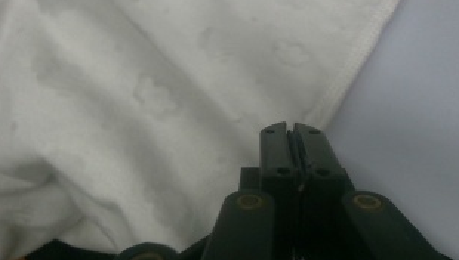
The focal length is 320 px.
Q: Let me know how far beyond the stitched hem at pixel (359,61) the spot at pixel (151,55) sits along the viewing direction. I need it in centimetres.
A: 3.3
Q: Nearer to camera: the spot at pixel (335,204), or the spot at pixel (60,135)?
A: spot at pixel (335,204)
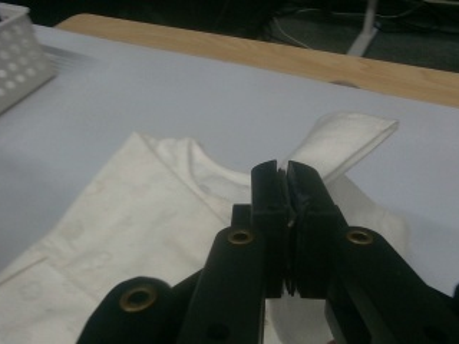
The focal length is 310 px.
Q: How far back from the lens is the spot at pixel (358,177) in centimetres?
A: 25.8
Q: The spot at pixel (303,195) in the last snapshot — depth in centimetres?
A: 8.3
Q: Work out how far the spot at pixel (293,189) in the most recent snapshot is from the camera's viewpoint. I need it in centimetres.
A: 9.0
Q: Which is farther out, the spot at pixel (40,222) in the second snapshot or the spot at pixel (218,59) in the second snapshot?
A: spot at pixel (218,59) in the second snapshot
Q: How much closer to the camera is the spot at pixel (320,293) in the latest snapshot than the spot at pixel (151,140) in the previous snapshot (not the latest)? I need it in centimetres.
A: 5.6
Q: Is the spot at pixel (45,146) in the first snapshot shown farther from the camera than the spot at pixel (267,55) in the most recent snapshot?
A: no
